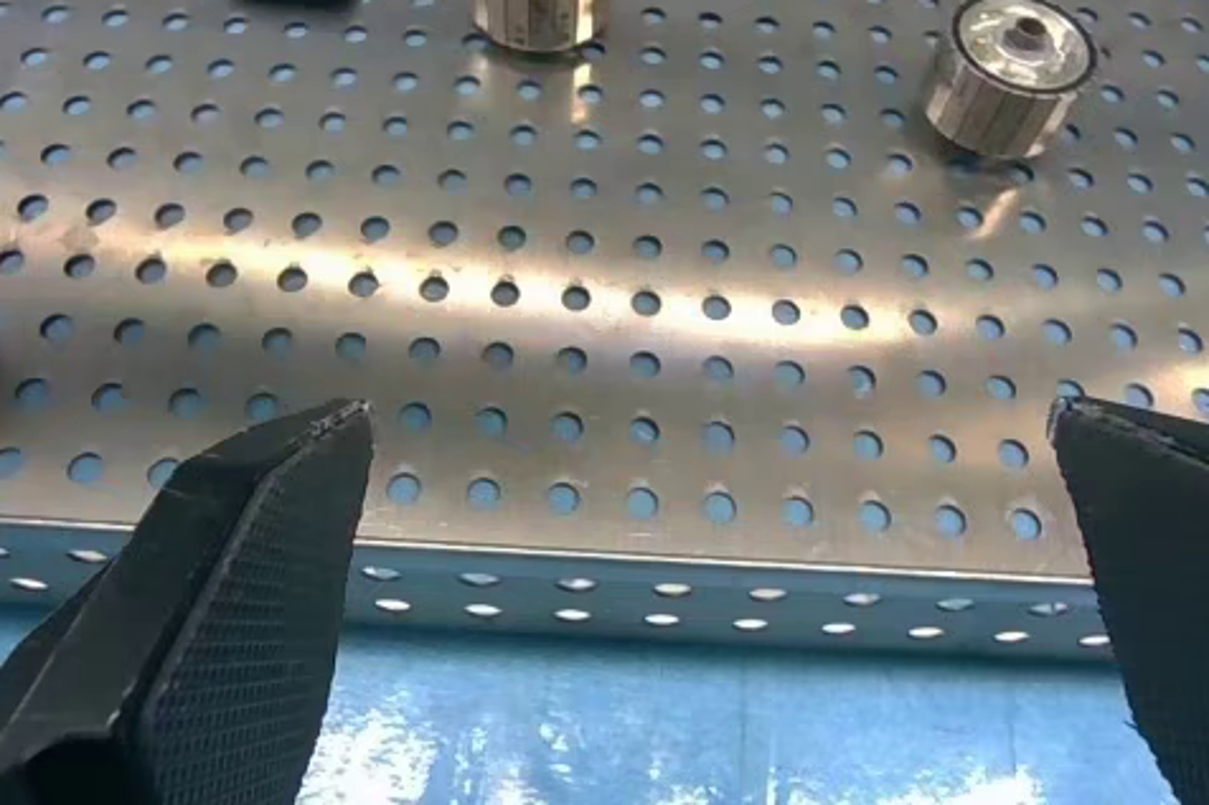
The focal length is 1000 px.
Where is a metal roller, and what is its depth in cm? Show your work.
Location: (1012, 69)
Endpoints: (940, 42), (1070, 107)
Apparent size = √((1070 - 940)² + (107 - 42)²) = 145 px
Physical size ≈ 3.4 cm
Distance from the camera = focal length × physical size / apparent size = 1000 × 3.4 / 145 = 23.4 cm
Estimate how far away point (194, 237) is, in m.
0.22
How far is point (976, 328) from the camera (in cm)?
22.8
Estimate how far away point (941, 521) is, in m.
0.20
